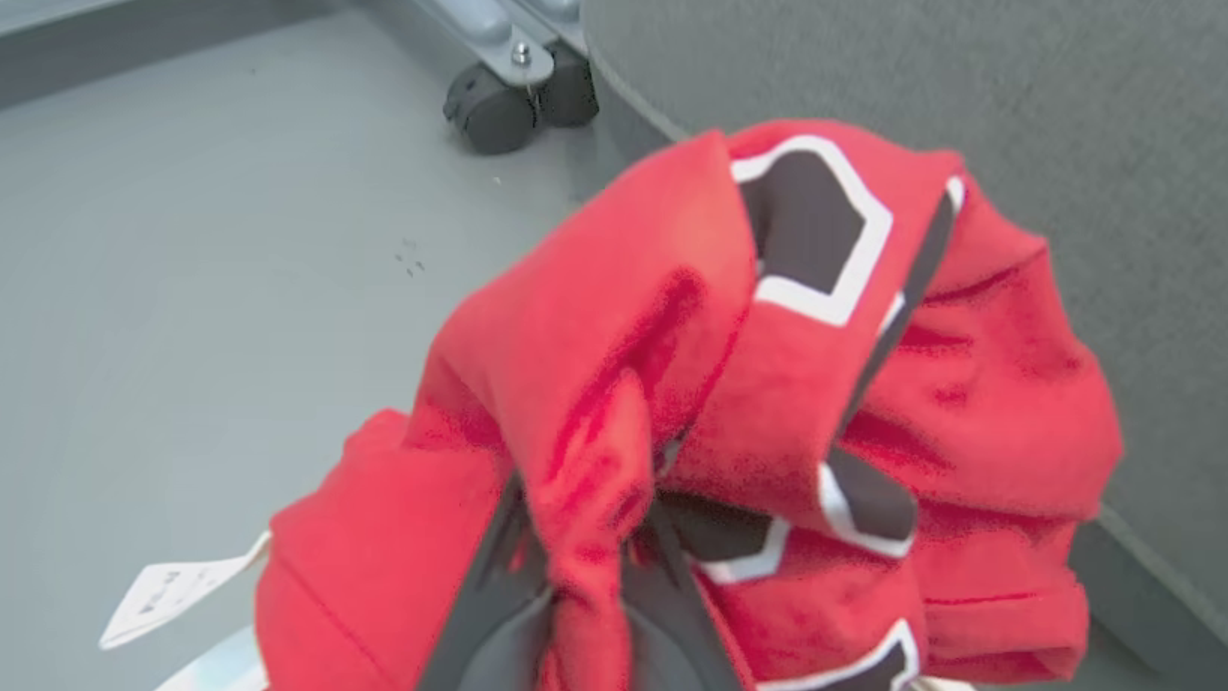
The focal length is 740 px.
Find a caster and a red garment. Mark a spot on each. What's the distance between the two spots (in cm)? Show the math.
Caster: pixel (487, 107), depth ≈ 50.0 cm
Red garment: pixel (793, 257), depth ≈ 8.5 cm
Offset in the image plane ≈ 22.0 cm
Depth offset = 50.0 − 8.5 = 41.5 cm
Distance = √(offset in the image plane² + depth offset²) = √(22.0² + 41.5²) = 47.0 cm
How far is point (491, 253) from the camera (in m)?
0.49
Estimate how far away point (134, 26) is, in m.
0.55
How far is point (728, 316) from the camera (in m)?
0.08
